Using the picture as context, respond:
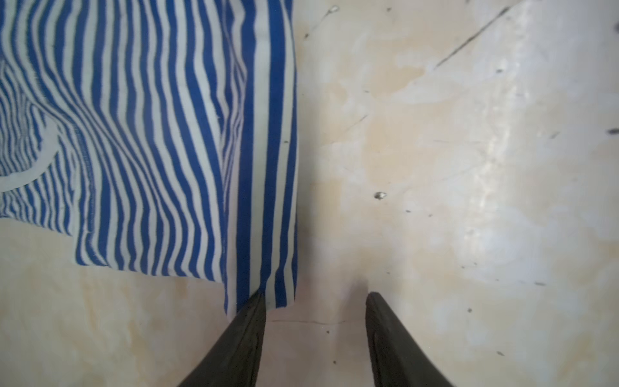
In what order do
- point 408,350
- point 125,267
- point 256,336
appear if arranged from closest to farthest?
point 408,350 < point 256,336 < point 125,267

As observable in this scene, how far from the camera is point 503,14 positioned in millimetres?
75

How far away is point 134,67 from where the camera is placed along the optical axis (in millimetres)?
120

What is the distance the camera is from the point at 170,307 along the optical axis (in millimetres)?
155

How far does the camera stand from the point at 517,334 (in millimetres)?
91

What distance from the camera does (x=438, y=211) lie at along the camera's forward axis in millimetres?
92

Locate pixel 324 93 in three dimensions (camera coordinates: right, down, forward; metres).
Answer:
(0.005, -0.039, 0.097)

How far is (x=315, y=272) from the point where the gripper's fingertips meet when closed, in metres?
0.02

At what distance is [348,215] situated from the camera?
0.10 m

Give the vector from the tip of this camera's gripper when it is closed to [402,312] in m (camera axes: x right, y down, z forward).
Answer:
(0.044, 0.005, 0.010)

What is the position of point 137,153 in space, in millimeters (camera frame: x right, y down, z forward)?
(-107, -19, 131)

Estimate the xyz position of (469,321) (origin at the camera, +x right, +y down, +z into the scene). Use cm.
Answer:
(7.0, 5.6, 9.6)

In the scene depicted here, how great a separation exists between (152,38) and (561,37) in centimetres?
17.4

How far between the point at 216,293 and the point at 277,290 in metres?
0.06

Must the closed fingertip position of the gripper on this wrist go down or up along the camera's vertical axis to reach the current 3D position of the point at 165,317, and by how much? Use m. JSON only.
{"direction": "down", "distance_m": 0.039}

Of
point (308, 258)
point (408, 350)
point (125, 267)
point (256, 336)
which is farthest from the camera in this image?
point (125, 267)

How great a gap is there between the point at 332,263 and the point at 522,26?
0.373 feet

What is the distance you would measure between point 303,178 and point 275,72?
4.6 centimetres

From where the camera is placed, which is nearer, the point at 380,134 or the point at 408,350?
the point at 408,350

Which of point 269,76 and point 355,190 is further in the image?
point 355,190

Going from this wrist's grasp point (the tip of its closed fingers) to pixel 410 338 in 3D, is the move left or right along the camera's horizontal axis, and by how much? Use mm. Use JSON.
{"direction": "right", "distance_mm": 32}

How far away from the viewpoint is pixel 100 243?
0.16m

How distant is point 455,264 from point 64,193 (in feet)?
0.86

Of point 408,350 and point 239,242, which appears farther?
point 239,242

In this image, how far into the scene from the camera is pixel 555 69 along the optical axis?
73 millimetres

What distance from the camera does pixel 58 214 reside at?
6.73 inches

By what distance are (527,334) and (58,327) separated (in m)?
0.37
